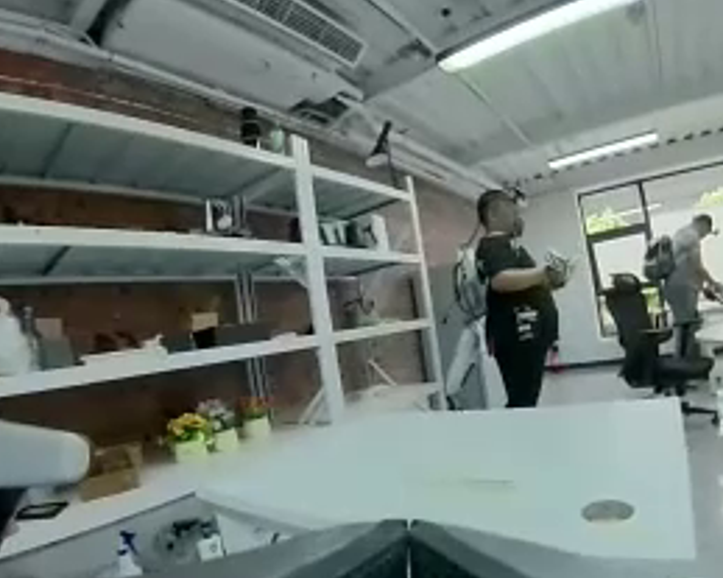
Give the depth of the spot at <199, 219> relative to the camera. Answer: 2.28 metres.
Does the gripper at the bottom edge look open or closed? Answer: It looks closed.
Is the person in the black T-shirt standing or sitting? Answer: The person in the black T-shirt is standing.
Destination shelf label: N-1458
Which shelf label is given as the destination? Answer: The destination shelf label is N-1458.
Camera-to-spot at pixel <473, 464> range? Answer: 0.64 metres.
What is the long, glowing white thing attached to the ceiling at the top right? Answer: A ceiling light.
